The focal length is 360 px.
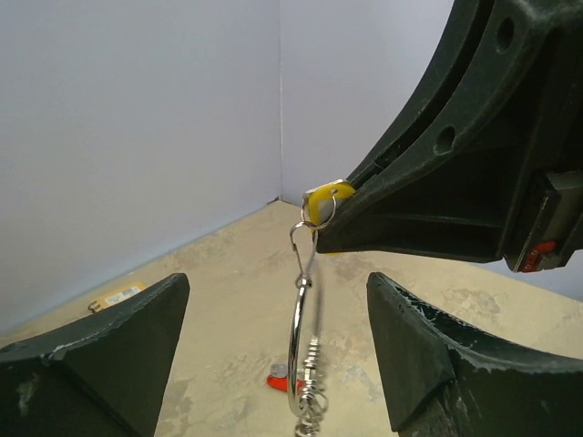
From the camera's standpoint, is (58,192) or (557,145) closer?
(557,145)

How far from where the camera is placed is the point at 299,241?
0.730 metres

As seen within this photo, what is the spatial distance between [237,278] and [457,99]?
0.549 meters

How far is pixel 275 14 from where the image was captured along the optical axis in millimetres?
771

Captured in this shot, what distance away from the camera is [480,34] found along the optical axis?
106 millimetres

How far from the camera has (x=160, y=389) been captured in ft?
0.386

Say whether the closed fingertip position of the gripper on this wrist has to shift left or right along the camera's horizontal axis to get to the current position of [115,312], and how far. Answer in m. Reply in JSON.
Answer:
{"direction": "left", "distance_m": 0.042}

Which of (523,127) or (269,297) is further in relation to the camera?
(269,297)

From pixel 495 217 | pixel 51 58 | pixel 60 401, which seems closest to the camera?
pixel 60 401

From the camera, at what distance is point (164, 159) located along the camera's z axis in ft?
2.172

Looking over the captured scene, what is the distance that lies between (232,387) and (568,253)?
392 mm

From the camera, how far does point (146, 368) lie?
0.105 meters

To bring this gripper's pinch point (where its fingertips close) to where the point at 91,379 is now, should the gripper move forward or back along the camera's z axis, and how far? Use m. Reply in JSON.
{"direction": "back", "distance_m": 0.072}

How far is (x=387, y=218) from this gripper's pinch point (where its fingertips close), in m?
0.054

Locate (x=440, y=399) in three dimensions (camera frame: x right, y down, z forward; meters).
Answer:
(0.031, 0.038, 0.076)

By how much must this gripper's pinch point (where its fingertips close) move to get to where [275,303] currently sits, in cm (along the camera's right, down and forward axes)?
(-2.4, 10.4, 41.1)

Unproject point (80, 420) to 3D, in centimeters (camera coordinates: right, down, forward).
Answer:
(-4.5, 4.1, 7.3)

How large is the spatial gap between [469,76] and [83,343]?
0.406 feet

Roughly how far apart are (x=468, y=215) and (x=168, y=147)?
24.53 inches

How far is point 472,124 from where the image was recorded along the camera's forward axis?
0.334 feet

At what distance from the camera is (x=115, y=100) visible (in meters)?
0.565

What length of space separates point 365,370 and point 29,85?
584 millimetres

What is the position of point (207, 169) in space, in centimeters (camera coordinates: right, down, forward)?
(-18.7, -10.9, 74.6)

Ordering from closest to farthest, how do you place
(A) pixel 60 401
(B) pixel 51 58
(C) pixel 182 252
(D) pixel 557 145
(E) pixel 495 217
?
1. (A) pixel 60 401
2. (D) pixel 557 145
3. (E) pixel 495 217
4. (B) pixel 51 58
5. (C) pixel 182 252

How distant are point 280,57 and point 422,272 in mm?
571

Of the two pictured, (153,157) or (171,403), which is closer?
(171,403)

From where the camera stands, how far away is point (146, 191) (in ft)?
2.137
